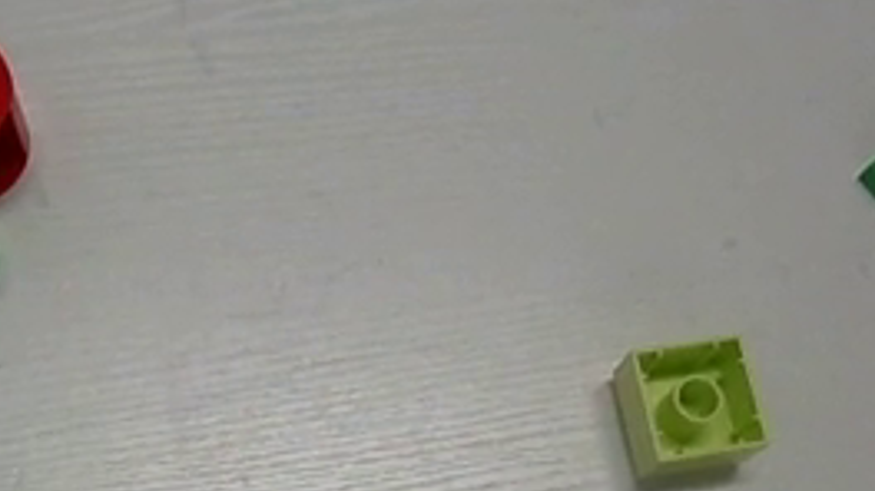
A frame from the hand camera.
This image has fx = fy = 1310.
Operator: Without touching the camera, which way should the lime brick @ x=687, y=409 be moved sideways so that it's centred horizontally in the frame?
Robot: left
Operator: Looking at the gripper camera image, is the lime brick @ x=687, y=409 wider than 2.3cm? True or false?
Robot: true
